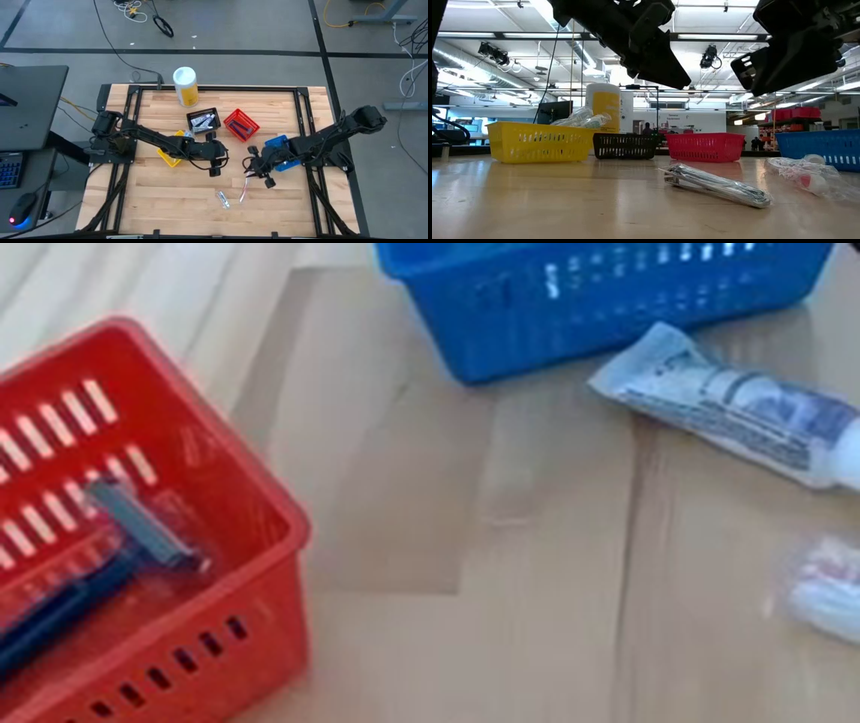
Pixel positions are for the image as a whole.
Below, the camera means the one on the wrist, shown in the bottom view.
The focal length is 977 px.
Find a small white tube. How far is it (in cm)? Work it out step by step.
Pixel: (753, 409)
Opposite edges: (741, 458), (776, 378)
Apparent size = sqrt((776 - 741)**2 + (458 - 378)**2) = 87 px
Actual size ~ 2.5 cm
Distance = focal length * actual size / apparent size = 977 * 2.5 / 87 = 28.1 cm
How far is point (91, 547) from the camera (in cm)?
29.7
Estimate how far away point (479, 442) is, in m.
0.31
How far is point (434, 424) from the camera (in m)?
0.32
